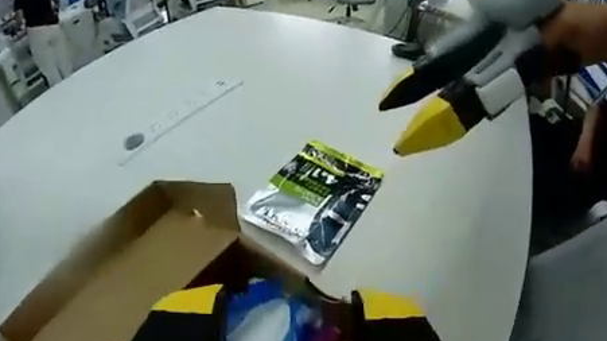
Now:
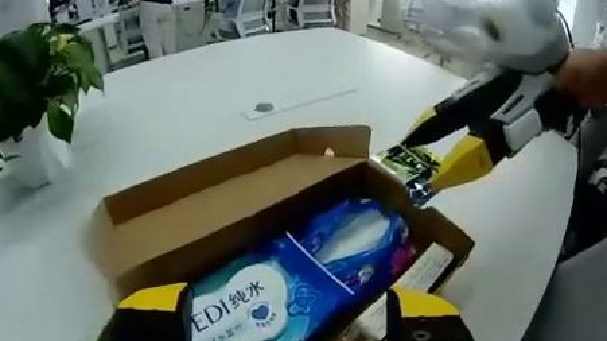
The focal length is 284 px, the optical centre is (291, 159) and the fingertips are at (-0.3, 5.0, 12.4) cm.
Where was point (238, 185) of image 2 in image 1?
[120, 270]
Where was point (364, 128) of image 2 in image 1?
[226, 187]
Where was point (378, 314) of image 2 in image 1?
out of view
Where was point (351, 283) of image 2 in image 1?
out of view
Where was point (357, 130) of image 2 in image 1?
[219, 188]
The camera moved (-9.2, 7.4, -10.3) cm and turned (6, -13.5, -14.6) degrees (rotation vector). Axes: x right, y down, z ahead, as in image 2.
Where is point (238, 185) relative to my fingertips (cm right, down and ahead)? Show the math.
Same point in image 1: (120, 270)
Lens distortion: too large to triangulate
Estimated depth: about 36.4 cm
Right of the camera = (x - centre x) * depth / focal length = (238 - 291) * 36.4 / 284 = -6.8 cm
Down from the camera = (y - centre y) * depth / focal length = (185 - 159) * 36.4 / 284 = 3.3 cm
Offset = (right, down, depth) - fingertips = (-6.8, 3.3, 36.4) - (-0.3, 5.0, 12.4) = (-6.5, -1.7, 24.0) cm
Between the fingers? no
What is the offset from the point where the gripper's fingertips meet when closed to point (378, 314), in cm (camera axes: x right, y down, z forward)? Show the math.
Same point in image 1: out of view, so can't triangulate
Estimated depth: about 19.5 cm
Right of the camera: about 7.0 cm
Down from the camera: about 12.3 cm
Offset = (right, down, depth) - fingertips = (7.0, 12.3, 19.5) - (-0.3, 5.0, 12.4) = (7.3, 7.3, 7.1) cm
Between the fingers? no
